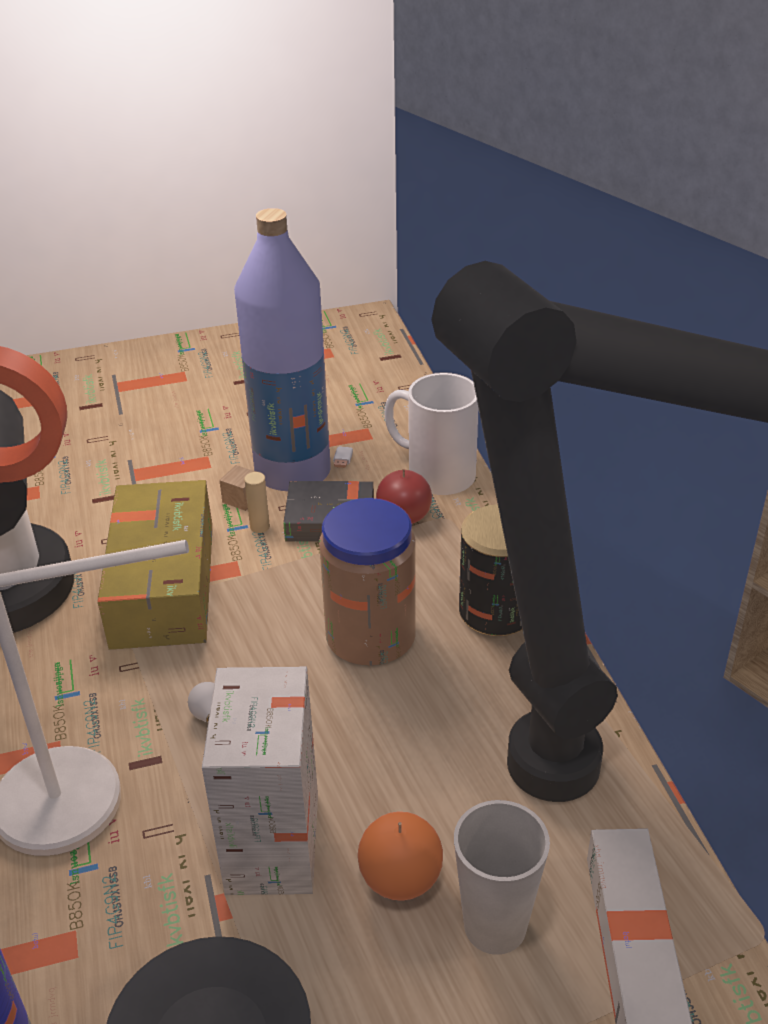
the cylinder at column 257, row 502 distance from viewpoint ... 1233 mm
foreground pick, pixel column 258, row 403 vs the can at column 486, row 576 ... the can at column 486, row 576
the cup at column 499, row 853-pixel column 27, row 417 closer to camera ... the cup at column 499, row 853
more distant of pixel column 452, row 162 / the jar at column 368, row 581 ... pixel column 452, row 162
pixel column 292, row 858 observed depth ... 885 mm
pixel column 454, row 689 z distance from camera ... 1079 mm
